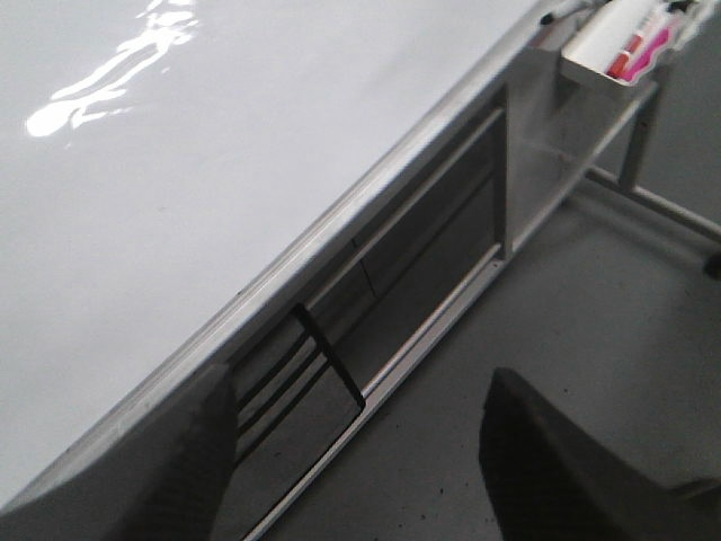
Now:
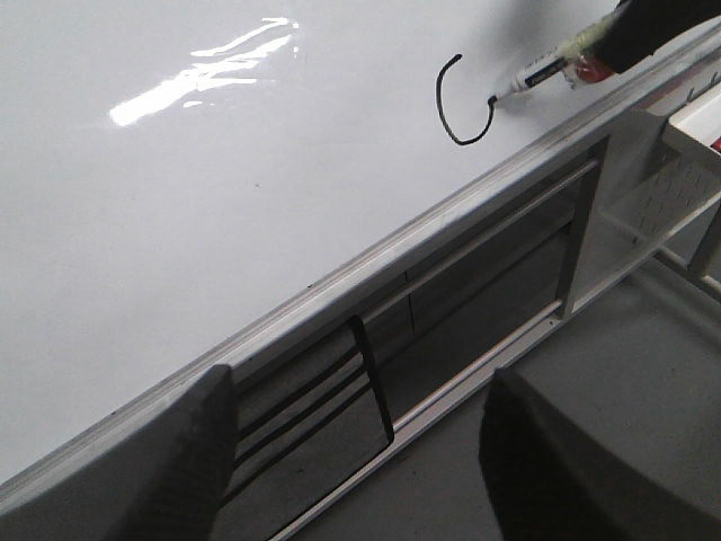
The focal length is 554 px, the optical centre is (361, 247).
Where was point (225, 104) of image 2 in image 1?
[112, 136]
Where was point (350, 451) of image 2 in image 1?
[324, 425]
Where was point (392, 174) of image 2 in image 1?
[298, 169]
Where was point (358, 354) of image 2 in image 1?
[309, 338]
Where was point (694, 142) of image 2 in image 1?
[590, 72]
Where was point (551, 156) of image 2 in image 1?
[448, 121]
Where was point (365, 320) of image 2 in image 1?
[310, 306]
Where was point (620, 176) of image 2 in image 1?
[528, 118]
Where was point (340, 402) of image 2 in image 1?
[302, 386]
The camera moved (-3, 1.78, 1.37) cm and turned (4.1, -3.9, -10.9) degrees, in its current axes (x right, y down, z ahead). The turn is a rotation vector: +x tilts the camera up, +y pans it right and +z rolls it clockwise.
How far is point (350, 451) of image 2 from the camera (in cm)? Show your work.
Same point in image 1: (324, 425)
Lens distortion: small
Without the rotation = (324, 425) rotated by (-4.1, 3.9, 10.9) degrees = (324, 462)
Disparity in x = 324 - 350 = -26 px
Pixels from centre = 324 - 361 = -37 px
Depth = (focal length × move right - pixels from centre × move ahead) / disparity = (554 × (-3) - (-37) × 1.37) / (-26) = (-1662 - (-50.69)) / (-26) = -1611.31 / (-26) = 62.0 cm
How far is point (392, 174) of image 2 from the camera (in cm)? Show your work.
Same point in image 1: (298, 169)
Lens distortion: small
Without the rotation = (298, 169) rotated by (-4.1, 3.9, 10.9) degrees = (348, 202)
Disparity in x = 348 - 392 = -44 px
Pixels from centre = 348 - 361 = -13 px
Depth = (focal length × move right - pixels from centre × move ahead) / disparity = (554 × (-3) - (-13) × 1.37) / (-44) = (-1662 - (-17.81)) / (-44) = -1644.19 / (-44) = 37.4 cm
